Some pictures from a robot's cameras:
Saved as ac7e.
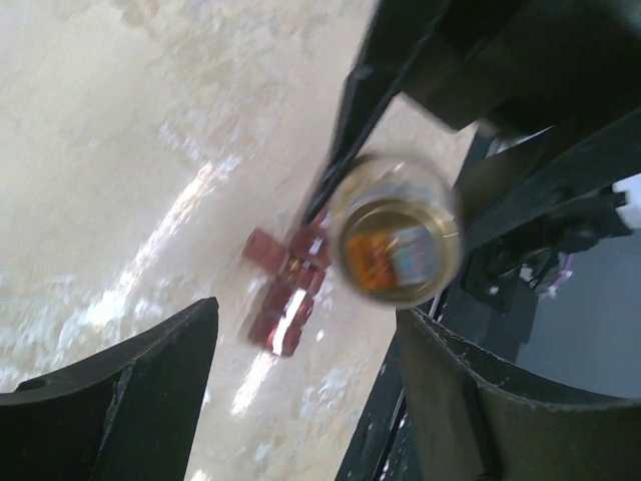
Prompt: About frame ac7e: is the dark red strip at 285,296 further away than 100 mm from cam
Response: Yep.

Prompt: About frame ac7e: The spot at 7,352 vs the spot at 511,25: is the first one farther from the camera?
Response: Yep.

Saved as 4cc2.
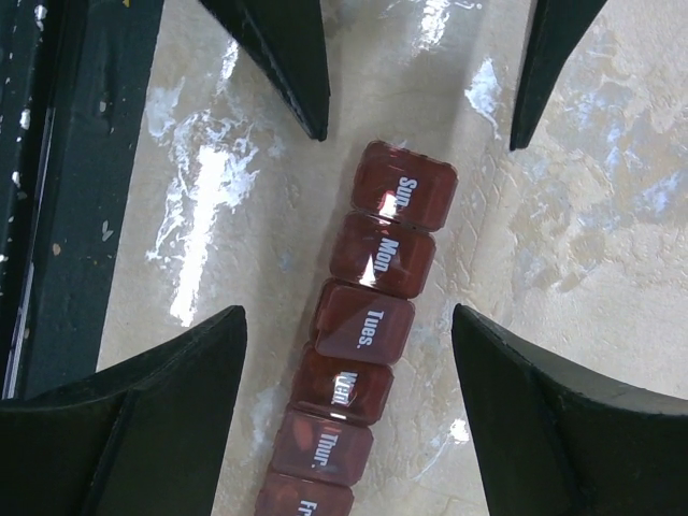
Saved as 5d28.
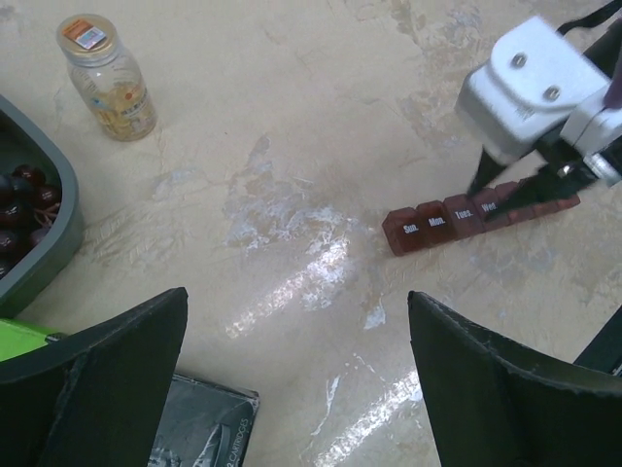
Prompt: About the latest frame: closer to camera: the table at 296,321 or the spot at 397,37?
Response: The table at 296,321.

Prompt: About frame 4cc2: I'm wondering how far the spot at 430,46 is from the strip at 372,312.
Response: 118 mm.

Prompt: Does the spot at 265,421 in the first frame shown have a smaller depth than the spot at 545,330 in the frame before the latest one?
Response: Nope.

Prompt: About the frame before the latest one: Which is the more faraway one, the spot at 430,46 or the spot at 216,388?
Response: The spot at 430,46.

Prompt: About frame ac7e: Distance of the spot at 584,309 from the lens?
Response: 509 mm.

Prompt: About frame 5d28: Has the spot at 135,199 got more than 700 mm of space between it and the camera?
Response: Nope.

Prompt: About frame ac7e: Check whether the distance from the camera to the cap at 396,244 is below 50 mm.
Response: Nope.

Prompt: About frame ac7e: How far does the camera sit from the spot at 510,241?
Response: 450 mm.

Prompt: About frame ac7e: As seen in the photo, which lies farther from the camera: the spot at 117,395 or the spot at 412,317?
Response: The spot at 412,317.

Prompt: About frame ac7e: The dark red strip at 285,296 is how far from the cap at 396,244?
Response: 226 mm.

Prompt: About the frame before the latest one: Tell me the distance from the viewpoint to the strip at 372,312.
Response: 167 mm.

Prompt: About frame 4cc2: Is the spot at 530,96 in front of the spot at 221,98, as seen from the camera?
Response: Yep.

